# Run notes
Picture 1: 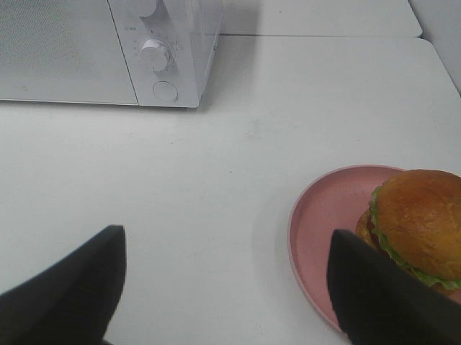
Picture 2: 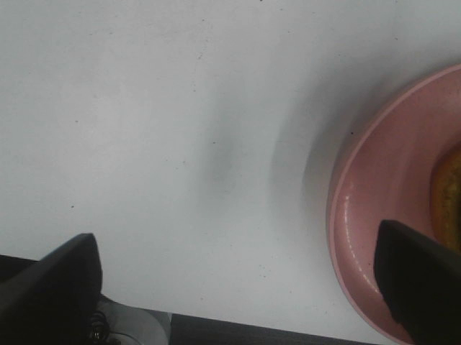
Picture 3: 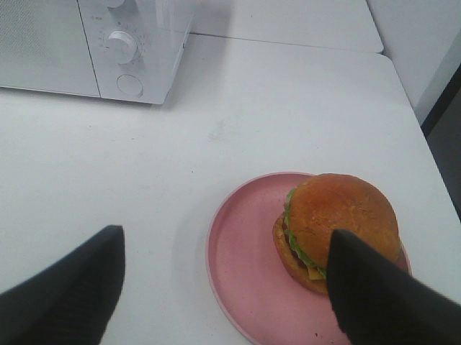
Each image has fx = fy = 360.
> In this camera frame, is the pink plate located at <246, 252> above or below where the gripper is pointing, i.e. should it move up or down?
down
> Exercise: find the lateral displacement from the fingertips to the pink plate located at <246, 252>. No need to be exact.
right: 21 millimeters
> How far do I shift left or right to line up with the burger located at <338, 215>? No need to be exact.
right: 97 millimeters
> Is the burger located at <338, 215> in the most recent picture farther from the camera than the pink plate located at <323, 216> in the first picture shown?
no
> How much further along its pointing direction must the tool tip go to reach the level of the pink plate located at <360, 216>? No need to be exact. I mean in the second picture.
approximately 123 millimeters
